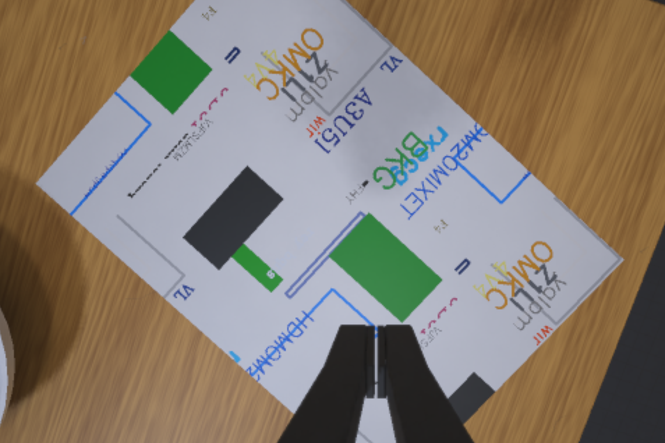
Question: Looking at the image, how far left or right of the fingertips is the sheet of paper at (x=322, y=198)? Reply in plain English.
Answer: To line the gripper up with the sheet of paper at (x=322, y=198), it needs to move 3.3cm left.

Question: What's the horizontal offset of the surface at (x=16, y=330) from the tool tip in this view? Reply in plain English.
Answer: The off-center distance of the surface at (x=16, y=330) from the gripper centerline is 22.6cm left.

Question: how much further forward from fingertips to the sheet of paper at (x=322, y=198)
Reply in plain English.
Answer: For the fingertips to be even with the sheet of paper at (x=322, y=198), the arm must advance 11.8cm.

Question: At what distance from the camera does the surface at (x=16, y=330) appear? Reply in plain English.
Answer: The distance between the lens and the surface at (x=16, y=330) is 26.2cm.

